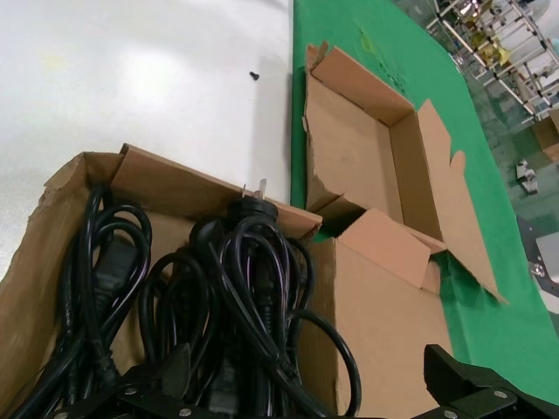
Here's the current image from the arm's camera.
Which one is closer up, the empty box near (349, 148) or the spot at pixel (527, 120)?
empty box near (349, 148)
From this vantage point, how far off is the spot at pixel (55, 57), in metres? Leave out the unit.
0.285
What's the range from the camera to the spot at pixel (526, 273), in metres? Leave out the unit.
0.646
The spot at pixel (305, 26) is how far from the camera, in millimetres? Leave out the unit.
546
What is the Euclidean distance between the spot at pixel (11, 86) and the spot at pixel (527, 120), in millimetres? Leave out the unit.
5841
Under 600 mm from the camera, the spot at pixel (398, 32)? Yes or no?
no
